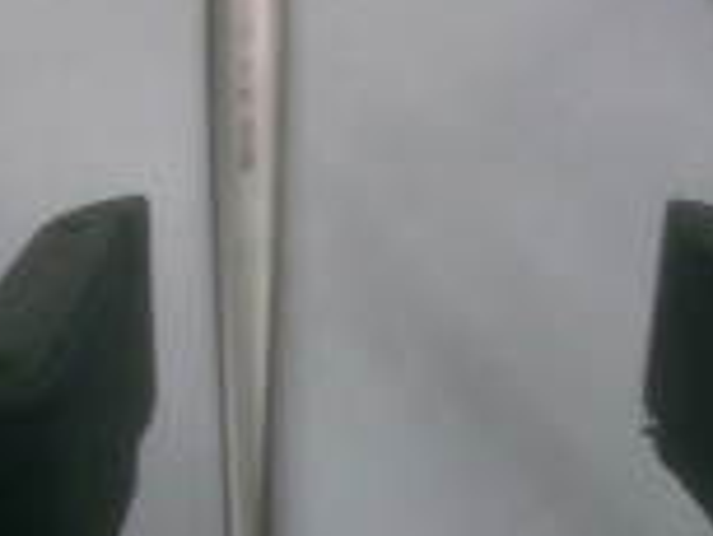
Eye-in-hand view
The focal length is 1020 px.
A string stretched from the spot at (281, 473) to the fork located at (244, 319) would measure 1.0 inches.
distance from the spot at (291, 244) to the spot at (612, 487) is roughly 2.5 inches
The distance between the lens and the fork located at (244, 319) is 6.2 inches.
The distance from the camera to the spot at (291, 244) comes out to 6.4 inches.
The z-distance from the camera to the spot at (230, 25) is 6.4 inches.
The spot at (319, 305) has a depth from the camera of 6.4 inches.
